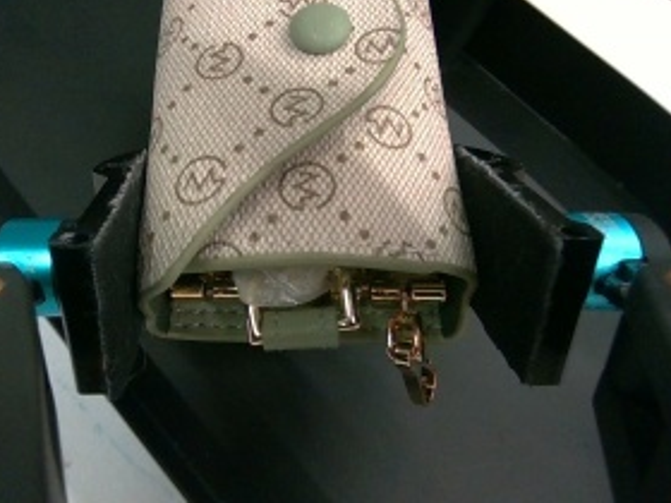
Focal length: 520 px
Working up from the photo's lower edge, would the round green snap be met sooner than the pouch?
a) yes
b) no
b)
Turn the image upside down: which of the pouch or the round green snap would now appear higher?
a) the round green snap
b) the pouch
b)
